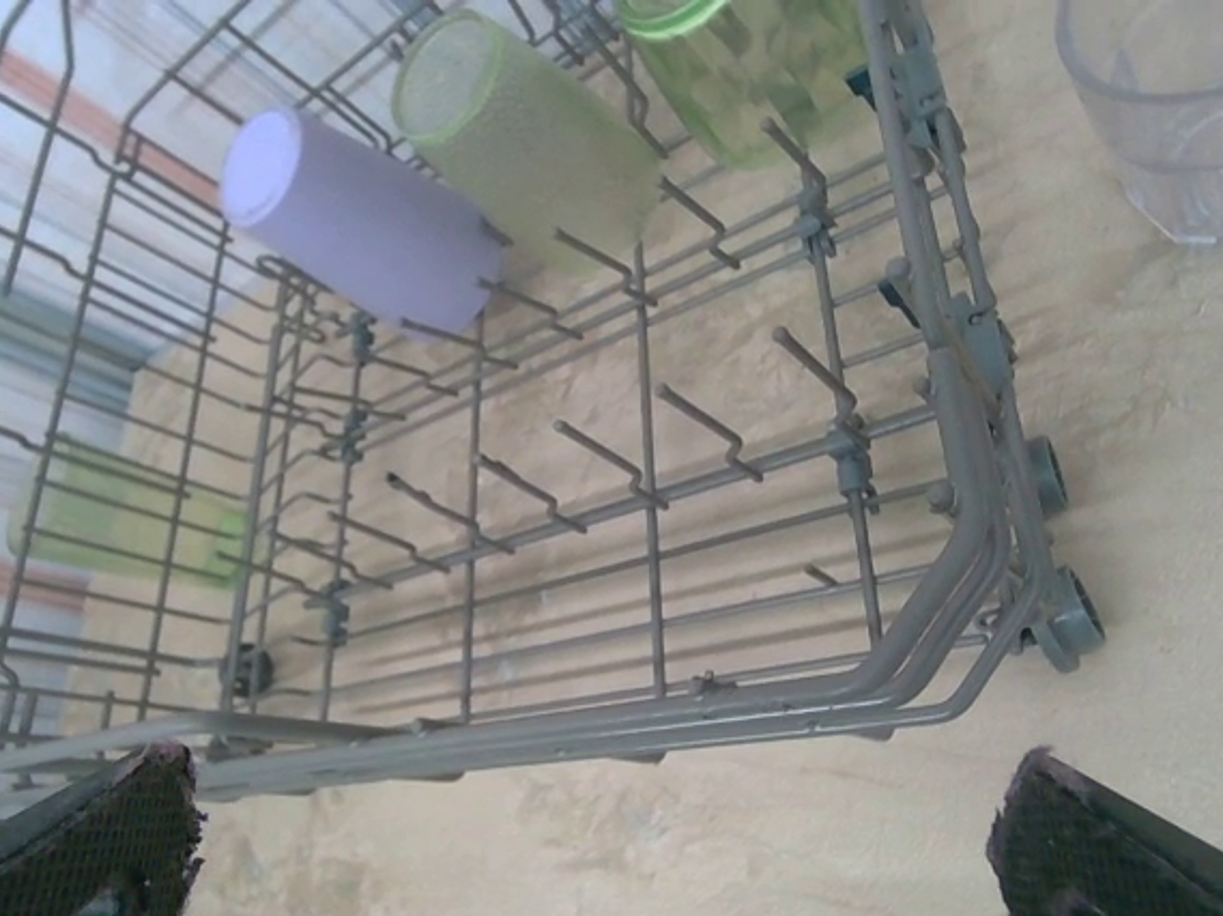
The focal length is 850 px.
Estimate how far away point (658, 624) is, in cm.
34.6
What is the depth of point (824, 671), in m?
0.33
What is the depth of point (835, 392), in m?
0.34
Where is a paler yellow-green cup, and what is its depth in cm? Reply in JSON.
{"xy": [499, 119], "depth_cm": 33.6}
